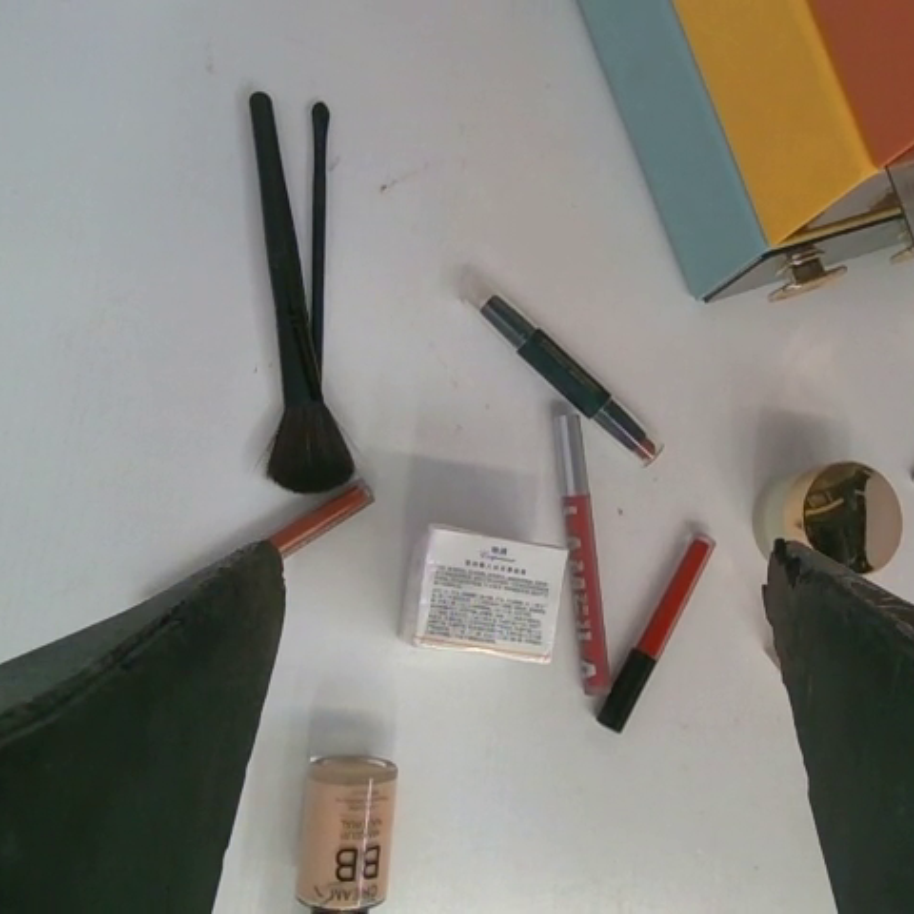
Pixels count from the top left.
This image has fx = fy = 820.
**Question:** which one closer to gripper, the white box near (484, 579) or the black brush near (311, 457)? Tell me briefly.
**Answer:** The white box is closer.

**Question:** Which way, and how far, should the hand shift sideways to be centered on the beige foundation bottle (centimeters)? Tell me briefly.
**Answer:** Roughly 7.1 centimeters left for the beige foundation bottle.

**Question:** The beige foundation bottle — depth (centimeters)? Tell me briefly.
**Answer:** 31.8 centimeters from the camera.

